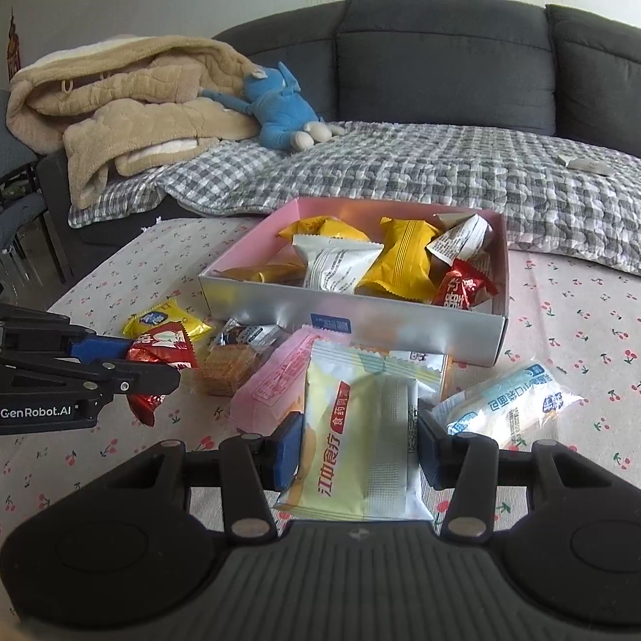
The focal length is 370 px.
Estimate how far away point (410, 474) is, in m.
0.119
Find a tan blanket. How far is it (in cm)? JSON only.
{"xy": [93, 89], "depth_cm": 58.1}
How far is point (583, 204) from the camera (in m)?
0.352
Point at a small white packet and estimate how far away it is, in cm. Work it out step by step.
Pixel: (463, 241)
Opposite edges: (451, 227), (471, 256)
Apparent size = sqrt((471 - 451)^2 + (256 - 227)^2) = 35 px
Physical size ≈ 3.2 cm
Distance from the camera = focal length * physical size / apparent size = 370 * 3.2 / 35 = 33.8 cm
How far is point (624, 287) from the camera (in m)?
0.322
